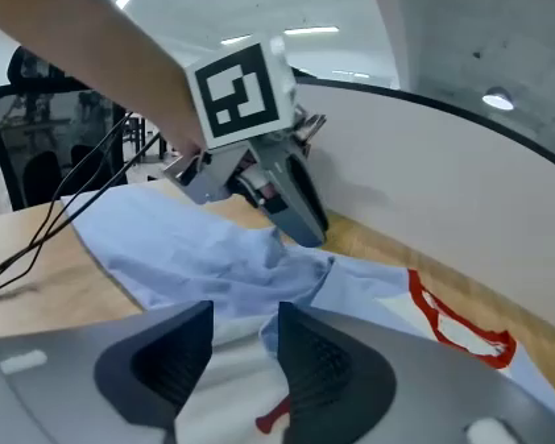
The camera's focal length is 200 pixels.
spatial distance the surface at [102, 250] to the surface at [331, 326] - 23.3 cm.
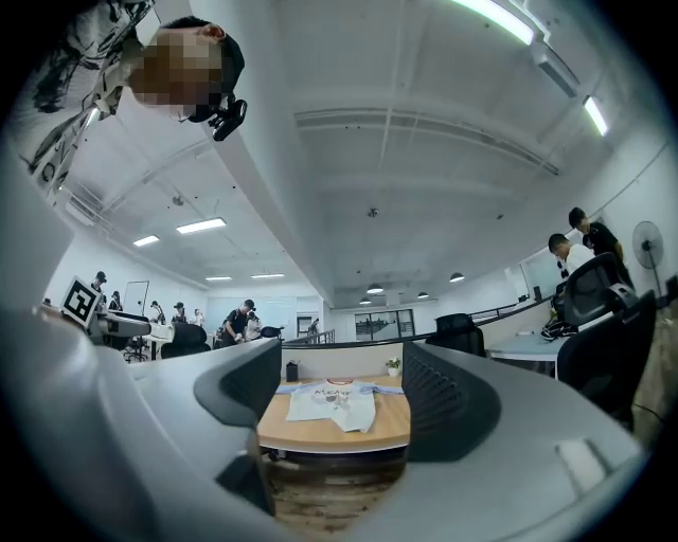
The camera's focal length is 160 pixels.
spatial distance the surface at [460, 258] to the surface at [418, 249] - 208.7 cm.
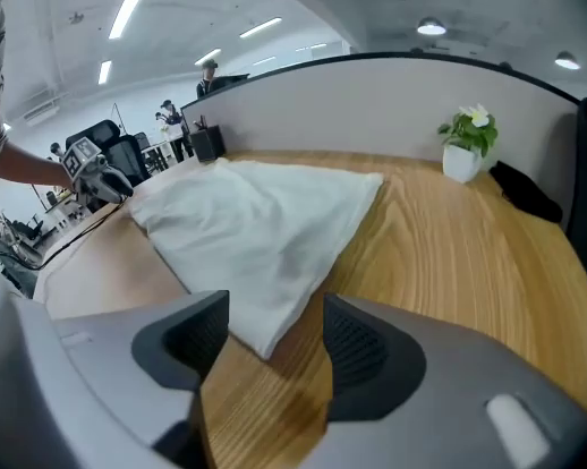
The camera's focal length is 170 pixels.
spatial distance the surface at [391, 82] to the surface at [156, 236] - 57.2 cm.
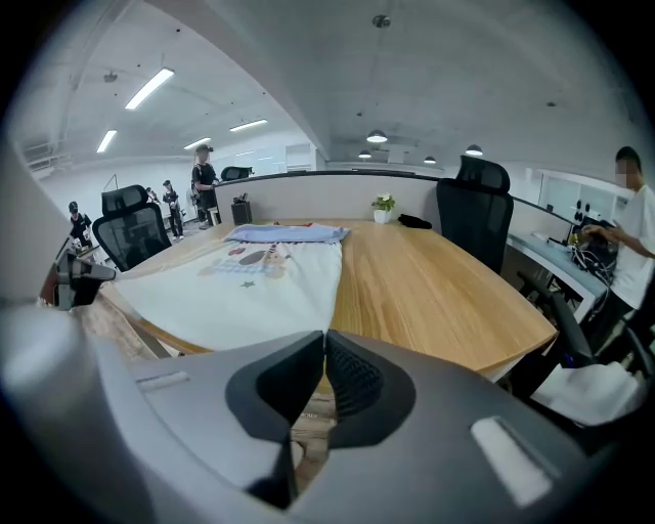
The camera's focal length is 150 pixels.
spatial distance the surface at [404, 338] to the surface at [265, 181] - 94.1 cm.
